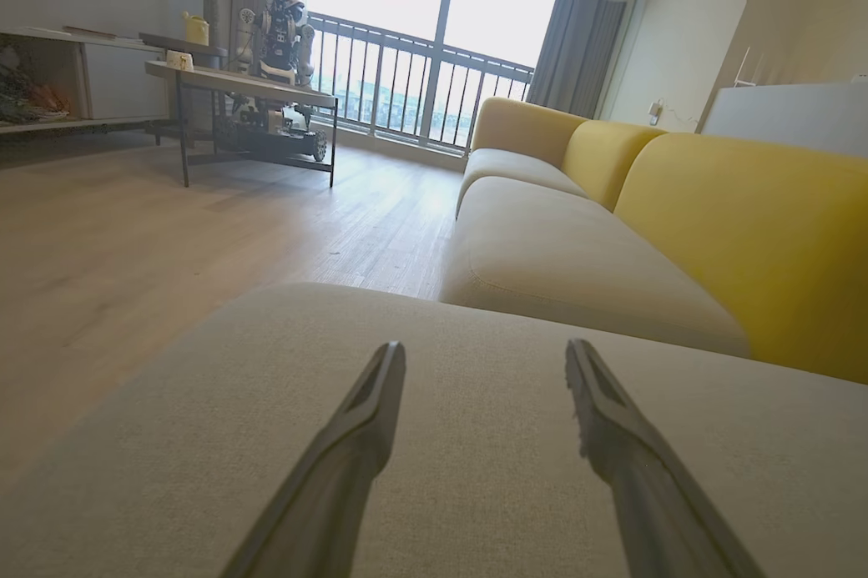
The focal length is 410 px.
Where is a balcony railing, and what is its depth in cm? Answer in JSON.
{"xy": [413, 103], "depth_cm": 372.5}
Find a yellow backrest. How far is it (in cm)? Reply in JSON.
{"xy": [847, 251], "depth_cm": 64.5}
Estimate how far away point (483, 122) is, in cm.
281.2
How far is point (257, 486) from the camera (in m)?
0.227
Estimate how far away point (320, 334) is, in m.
0.375
